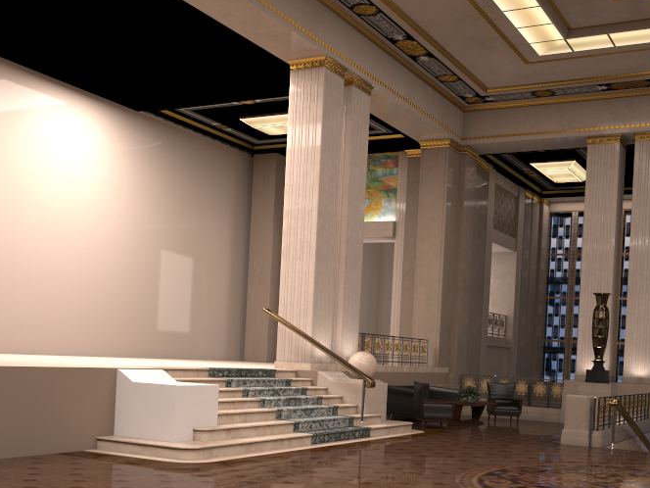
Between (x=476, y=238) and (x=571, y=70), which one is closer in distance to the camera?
(x=571, y=70)

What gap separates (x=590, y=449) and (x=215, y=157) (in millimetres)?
12489

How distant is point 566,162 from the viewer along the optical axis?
72.8ft

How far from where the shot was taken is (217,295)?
21.8 m

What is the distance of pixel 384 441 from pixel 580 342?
309 inches

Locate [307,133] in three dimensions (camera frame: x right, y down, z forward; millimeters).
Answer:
(-289, -1881, 15360)

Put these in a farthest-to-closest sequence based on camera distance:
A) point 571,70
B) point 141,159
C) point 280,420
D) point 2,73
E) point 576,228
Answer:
point 576,228 > point 141,159 > point 571,70 > point 2,73 > point 280,420

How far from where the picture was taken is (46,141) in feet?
56.8

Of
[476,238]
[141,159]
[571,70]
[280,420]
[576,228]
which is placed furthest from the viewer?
[576,228]

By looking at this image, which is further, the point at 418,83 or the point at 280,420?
the point at 418,83

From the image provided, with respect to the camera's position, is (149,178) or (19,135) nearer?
(19,135)

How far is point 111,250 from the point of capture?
1867cm

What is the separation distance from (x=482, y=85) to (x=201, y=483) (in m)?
13.6

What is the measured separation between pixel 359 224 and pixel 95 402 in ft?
24.5

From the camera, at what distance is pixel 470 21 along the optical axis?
628 inches

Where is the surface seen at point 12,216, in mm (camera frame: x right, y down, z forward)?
(-5816, -490, 16498)

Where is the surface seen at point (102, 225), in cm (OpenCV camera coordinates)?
(-466, -35, 1848)

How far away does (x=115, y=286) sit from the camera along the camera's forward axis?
18.7 meters

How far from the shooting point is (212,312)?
21.6m

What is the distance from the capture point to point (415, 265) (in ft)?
66.6

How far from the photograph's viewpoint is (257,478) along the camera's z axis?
831 cm

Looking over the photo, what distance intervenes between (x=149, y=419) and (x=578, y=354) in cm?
1160

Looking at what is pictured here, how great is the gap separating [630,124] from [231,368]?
35.3 ft
